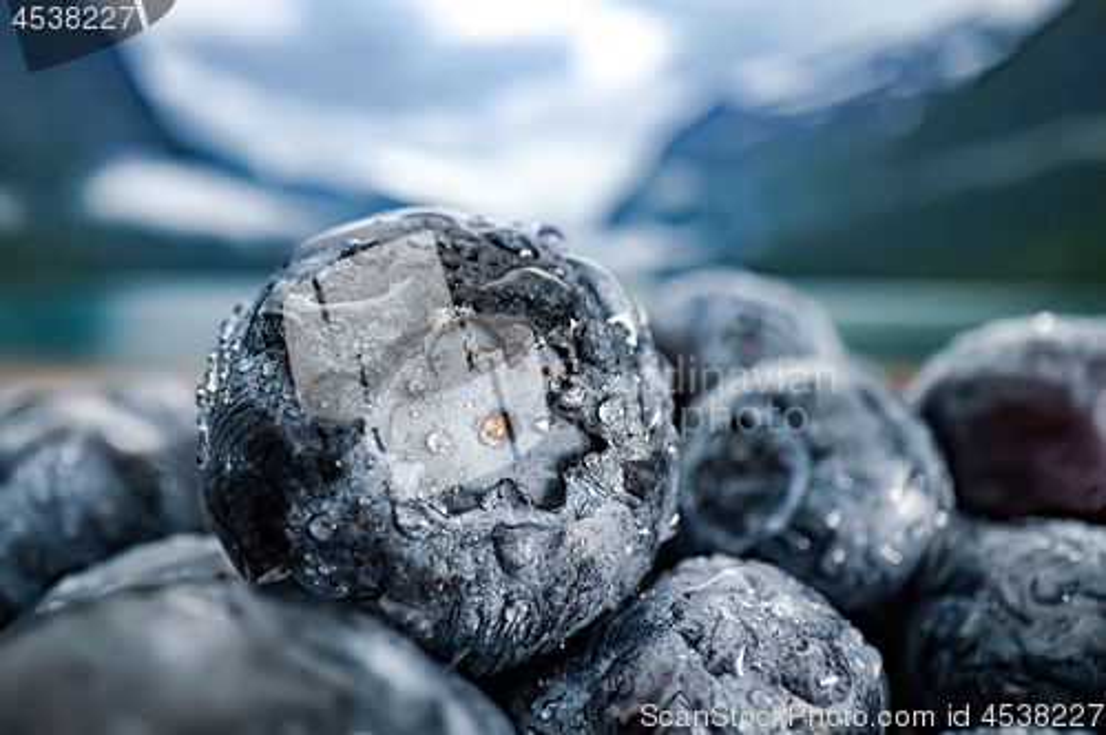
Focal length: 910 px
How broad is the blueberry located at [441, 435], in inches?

0.6 inches

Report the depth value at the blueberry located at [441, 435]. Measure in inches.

1.1 inches

